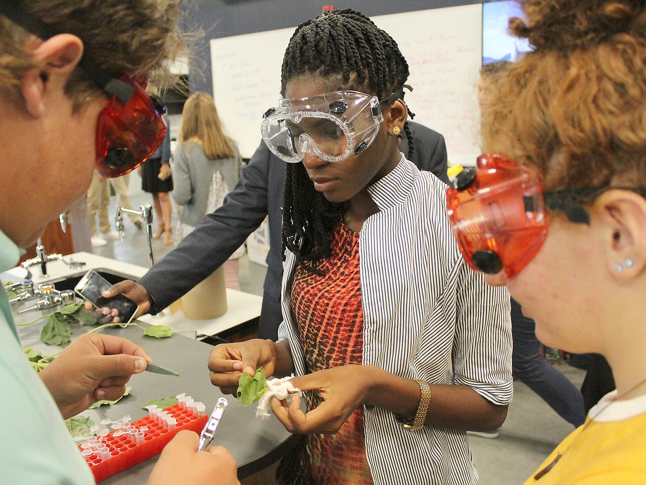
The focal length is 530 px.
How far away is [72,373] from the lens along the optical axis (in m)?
1.27

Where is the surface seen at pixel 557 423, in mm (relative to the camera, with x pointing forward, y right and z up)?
(3528, 1549, -1191)

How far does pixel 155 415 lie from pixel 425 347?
0.75 m

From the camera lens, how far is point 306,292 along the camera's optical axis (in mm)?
1467

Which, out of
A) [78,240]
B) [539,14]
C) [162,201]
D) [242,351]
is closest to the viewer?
[539,14]

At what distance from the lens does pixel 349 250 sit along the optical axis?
4.80ft

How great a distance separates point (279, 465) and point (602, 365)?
1.06 metres

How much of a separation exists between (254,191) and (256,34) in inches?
185

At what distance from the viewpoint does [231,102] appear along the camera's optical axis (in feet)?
22.5

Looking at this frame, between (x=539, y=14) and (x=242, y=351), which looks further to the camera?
(x=242, y=351)

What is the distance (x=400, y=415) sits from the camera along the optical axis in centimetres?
131

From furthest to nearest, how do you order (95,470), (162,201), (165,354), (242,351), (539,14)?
(162,201), (165,354), (242,351), (95,470), (539,14)

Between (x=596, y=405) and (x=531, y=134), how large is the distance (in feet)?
1.43

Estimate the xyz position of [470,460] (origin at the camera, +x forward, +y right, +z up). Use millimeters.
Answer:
(1476, 409, -601)

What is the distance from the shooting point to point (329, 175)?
4.50 feet

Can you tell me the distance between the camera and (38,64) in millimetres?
663

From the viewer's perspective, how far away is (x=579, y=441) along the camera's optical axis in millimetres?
799

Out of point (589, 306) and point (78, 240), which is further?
point (78, 240)

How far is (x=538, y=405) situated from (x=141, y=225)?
7.40 metres

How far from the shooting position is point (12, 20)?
2.10 feet

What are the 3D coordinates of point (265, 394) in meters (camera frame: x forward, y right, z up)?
(1.27, -0.14, -0.36)

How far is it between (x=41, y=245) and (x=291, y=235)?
86.1 inches

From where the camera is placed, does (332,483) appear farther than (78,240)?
No
